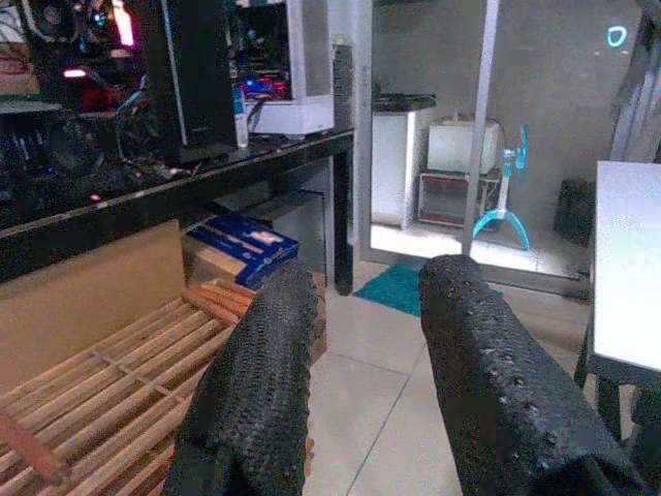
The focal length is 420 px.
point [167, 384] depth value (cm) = 62.8
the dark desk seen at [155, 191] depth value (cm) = 80.5
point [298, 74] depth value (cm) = 114.5
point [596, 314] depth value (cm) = 36.7
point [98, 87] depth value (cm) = 93.4
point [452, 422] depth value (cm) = 7.1
